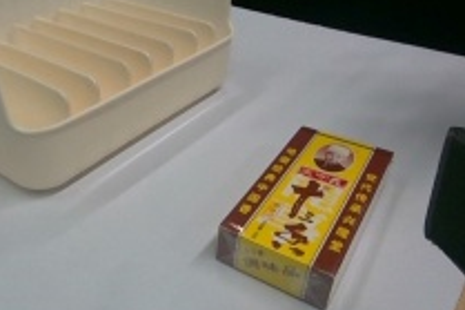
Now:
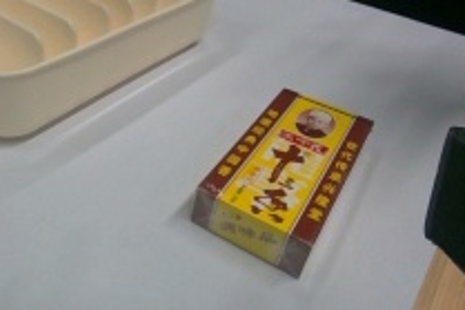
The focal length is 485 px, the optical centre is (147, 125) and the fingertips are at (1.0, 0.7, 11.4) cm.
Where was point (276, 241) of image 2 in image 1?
[299, 275]
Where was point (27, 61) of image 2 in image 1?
[55, 117]
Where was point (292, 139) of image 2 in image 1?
[311, 174]
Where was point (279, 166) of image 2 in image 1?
[299, 201]
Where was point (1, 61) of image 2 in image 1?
[31, 119]
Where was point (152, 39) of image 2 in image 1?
[172, 88]
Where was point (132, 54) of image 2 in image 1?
[154, 104]
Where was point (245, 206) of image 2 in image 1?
[266, 241]
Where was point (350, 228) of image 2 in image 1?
[376, 259]
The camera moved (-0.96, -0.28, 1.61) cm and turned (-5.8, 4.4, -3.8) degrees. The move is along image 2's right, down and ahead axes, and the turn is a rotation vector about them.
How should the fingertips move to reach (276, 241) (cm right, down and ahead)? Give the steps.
In image 1: (299, 275)
Lens distortion: small
Corrected for the turn = (299, 275) rotated by (5.8, -4.4, 3.8) degrees = (247, 228)
Parallax in x = 247 - 276 = -29 px
Pixels from centre = 247 - 147 = 100 px
Depth = (focal length × move right - pixels from centre × move ahead) / parallax = (485 × (-0.96) - 100 × 1.61) / (-29) = (-465.6 - 161) / (-29) = -626.6 / (-29) = 21.6 cm
Right of the camera = (x - centre x) × depth / focal length = (276 - 147) × 21.6 / 485 = 5.7 cm
Down from the camera = (y - centre y) × depth / focal length = (241 - 125) × 21.6 / 485 = 5.2 cm
Offset = (right, down, depth) - fingertips = (5.7, 5.2, 21.6) - (1.0, 0.7, 11.4) = (4.7, 4.5, 10.2) cm
Between the fingers? no
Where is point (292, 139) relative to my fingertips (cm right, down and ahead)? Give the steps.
In image 1: (311, 174)
Lens distortion: small
Corrected for the turn = (311, 174) rotated by (5.8, -4.4, 3.8) degrees = (268, 133)
Parallax in x = 268 - 292 = -24 px
Pixels from centre = 268 - 147 = 121 px
Depth = (focal length × move right - pixels from centre × move ahead) / parallax = (485 × (-0.96) - 121 × 1.61) / (-24) = (-465.6 - 194.81) / (-24) = -660.41 / (-24) = 27.5 cm
Right of the camera = (x - centre x) × depth / focal length = (292 - 147) × 27.5 / 485 = 8.2 cm
Down from the camera = (y - centre y) × depth / focal length = (139 - 125) × 27.5 / 485 = 0.8 cm
Offset = (right, down, depth) - fingertips = (8.2, 0.8, 27.5) - (1.0, 0.7, 11.4) = (7.2, 0.1, 16.1) cm
Between the fingers? no
